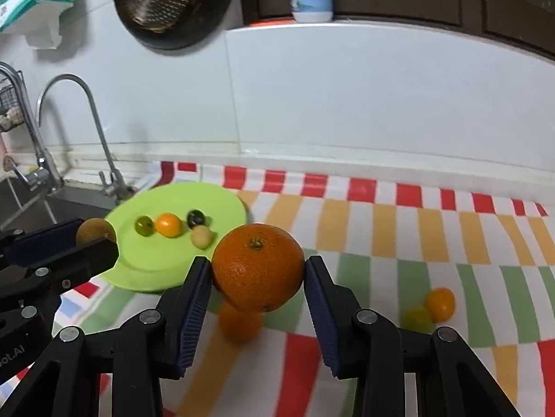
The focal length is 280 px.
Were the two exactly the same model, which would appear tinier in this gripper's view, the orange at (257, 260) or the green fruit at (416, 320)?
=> the green fruit
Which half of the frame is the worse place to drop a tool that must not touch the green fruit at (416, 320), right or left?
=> right
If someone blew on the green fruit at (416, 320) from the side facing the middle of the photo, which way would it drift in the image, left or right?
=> right
